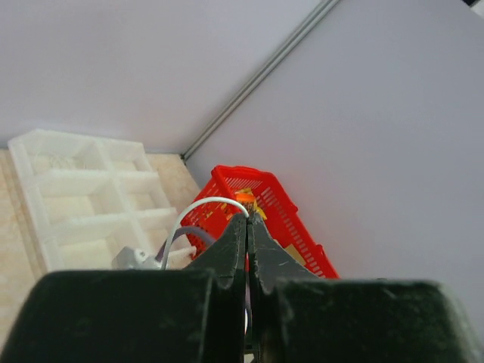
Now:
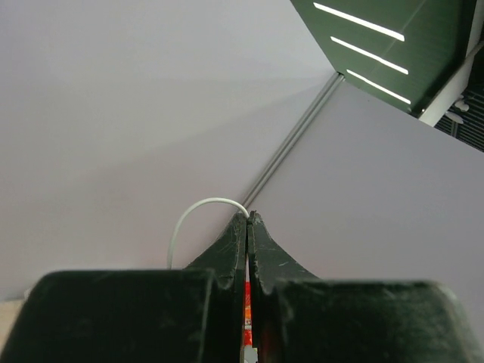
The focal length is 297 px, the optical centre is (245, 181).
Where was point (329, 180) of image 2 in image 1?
[348, 73]
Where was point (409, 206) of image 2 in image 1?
[428, 112]
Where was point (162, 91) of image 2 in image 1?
out of view
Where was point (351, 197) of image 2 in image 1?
[367, 95]
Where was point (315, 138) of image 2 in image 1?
[343, 21]
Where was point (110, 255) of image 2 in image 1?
[101, 118]
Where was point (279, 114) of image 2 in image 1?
out of view
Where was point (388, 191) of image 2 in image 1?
[409, 94]
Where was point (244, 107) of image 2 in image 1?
out of view
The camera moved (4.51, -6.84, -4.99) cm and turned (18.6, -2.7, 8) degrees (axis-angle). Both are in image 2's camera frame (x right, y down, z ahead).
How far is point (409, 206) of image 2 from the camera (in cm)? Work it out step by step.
Same point in image 1: (428, 112)
Lens distortion: small
With the camera's turn undone = (428, 112) rotated by (-18.6, 2.7, -8) degrees = (436, 183)
Disparity in x = 436 - 409 = 27 px
Pixels from centre = 436 - 245 = 191 px
Depth = (focal length * move right - pixels from centre * move ahead) / disparity = (297 * 4.51 - 191 * (-4.99)) / 27 = (1339.47 - (-953.09)) / 27 = 2292.56 / 27 = 84.9 cm
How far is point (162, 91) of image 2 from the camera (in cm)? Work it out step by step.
Same point in image 1: out of view, so can't triangulate
Depth: about 63.9 cm
